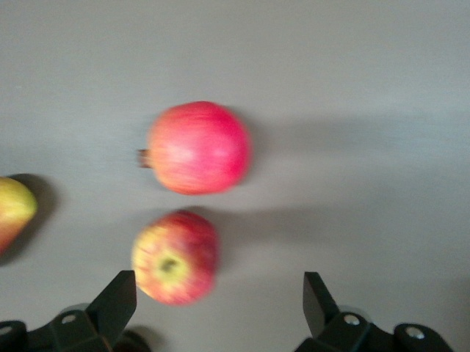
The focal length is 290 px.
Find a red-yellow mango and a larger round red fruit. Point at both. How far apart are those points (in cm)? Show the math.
Red-yellow mango: pixel (13, 213), depth ≈ 23.3 cm
Larger round red fruit: pixel (198, 147), depth ≈ 19.0 cm
Difference across the image ≈ 16.7 cm
Depth difference = 23.3 - 19.0 = 4.3 cm
Total distance = sqrt(difference across the image^2 + depth difference^2) = sqrt(16.7^2 + 4.3^2) = 17.2 cm
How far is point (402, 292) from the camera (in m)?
0.269
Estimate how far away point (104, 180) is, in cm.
26.5
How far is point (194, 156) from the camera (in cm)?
19.1
